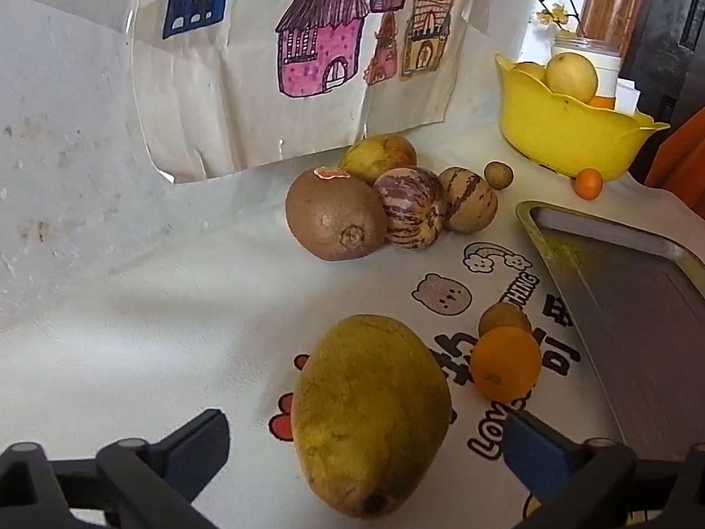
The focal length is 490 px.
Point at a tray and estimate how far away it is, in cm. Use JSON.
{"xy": [686, 362], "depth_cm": 28.0}
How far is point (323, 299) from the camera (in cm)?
25.5
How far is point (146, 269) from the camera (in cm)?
24.0
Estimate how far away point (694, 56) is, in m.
0.630
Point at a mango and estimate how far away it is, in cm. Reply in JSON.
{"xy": [372, 421], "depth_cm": 13.9}
